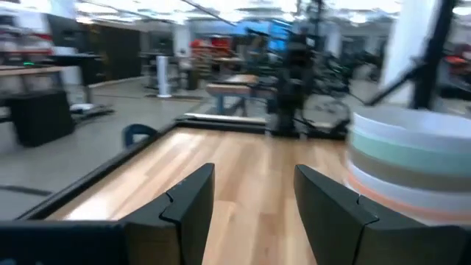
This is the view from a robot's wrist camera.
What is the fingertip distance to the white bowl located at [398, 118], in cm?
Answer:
32.9 centimetres
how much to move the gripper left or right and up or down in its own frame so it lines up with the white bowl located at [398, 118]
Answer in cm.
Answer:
right: 22.5 centimetres; down: 4.1 centimetres
